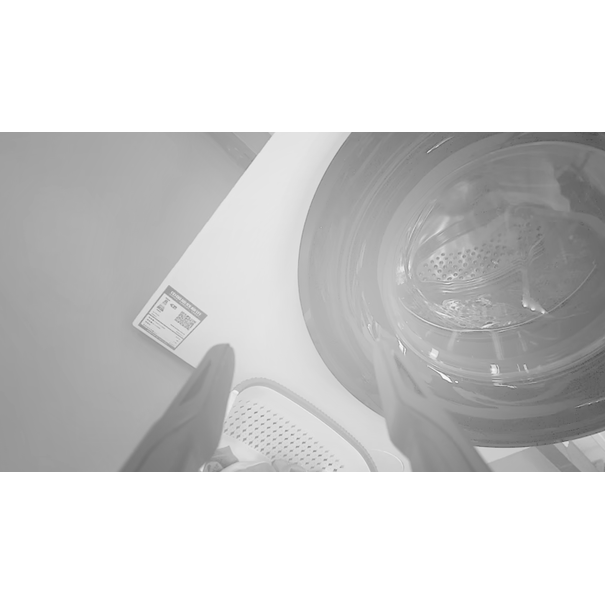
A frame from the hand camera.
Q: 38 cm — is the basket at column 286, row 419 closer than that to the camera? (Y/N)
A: N
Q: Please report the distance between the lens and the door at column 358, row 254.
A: 36.2 cm
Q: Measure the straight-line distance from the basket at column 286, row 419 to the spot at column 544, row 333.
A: 36.3 cm
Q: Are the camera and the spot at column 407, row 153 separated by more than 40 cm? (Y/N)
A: N
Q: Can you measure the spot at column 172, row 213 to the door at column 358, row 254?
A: 48.1 cm
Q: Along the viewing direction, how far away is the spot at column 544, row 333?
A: 44.1 cm
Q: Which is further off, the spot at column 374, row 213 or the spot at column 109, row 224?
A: the spot at column 109, row 224
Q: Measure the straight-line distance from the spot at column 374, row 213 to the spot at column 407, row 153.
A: 6.0 cm
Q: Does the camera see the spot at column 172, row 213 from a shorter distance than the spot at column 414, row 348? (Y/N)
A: N
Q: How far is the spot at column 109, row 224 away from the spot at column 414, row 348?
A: 52.1 cm
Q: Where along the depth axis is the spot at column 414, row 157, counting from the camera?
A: 30.4 cm
